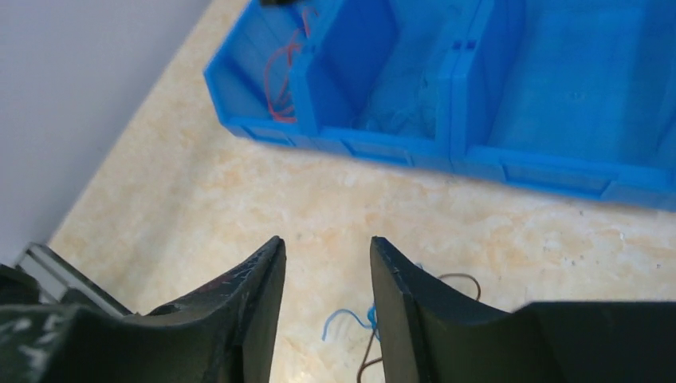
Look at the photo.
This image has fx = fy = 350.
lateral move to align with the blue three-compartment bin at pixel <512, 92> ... right by 7.2 inches
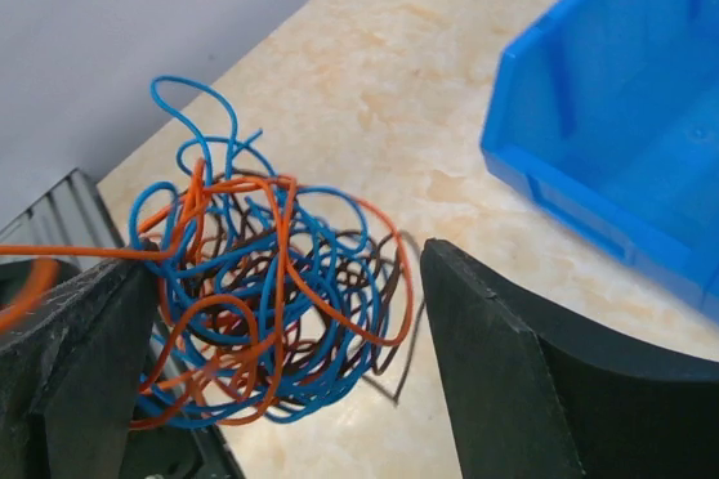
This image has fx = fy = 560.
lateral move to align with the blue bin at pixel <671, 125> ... right by 9.9 inches
